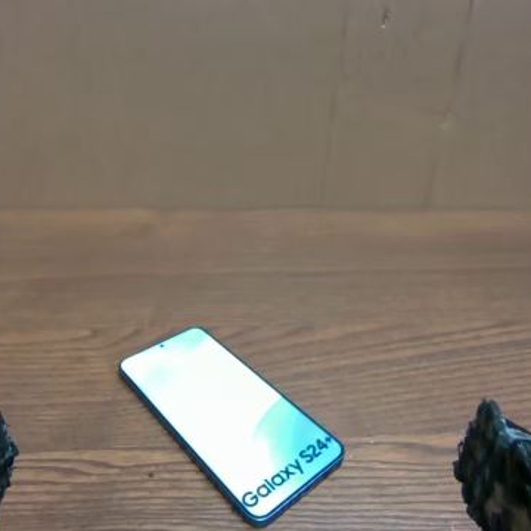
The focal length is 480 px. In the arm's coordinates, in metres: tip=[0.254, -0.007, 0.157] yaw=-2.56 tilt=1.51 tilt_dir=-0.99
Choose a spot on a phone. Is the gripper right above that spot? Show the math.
Phone: at (258, 444)
Spot straight below the gripper: below the picture
Error right in the picture ~ 0.017 m
Error up in the picture ~ 0.136 m
Picture right, in the arm's axes = (cos(yaw), sin(yaw)) = (cos(-2.56), sin(-2.56)) = (-0.836, -0.549)
Picture up, in the arm's axes = (-sin(yaw), cos(yaw)) = (0.549, -0.836)
Move = error right * picture right + error up * picture up = 0.017 * (-0.836, -0.549) + 0.136 * (0.549, -0.836) = (0.060, -0.123) m
Target = tip + move = (0.254, -0.007) + (0.060, -0.123) = (0.314, -0.130) m
Distance to move = sqrt(0.060**2 + (-0.123)**2) = 0.137 m
Lined up (within 0.02 m)? 0.137 >= 0.02, so no
